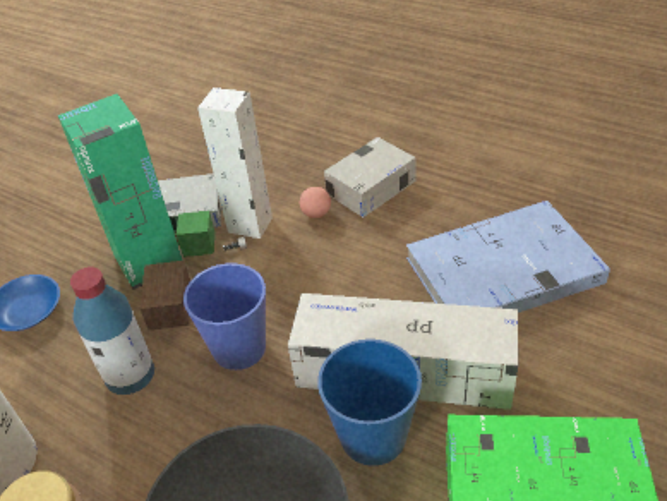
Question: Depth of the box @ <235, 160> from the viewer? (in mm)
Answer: Its depth is about 841 millimeters.

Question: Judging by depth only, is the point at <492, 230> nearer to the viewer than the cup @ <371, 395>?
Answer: no

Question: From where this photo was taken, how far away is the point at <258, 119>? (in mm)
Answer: I'd estimate 1113 millimeters.

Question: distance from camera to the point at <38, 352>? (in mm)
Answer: Maybe 816 millimeters.

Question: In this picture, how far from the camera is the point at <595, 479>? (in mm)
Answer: Estimated at 600 millimeters.

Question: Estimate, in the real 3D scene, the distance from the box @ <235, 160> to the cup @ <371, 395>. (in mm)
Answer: I get 312 millimeters.

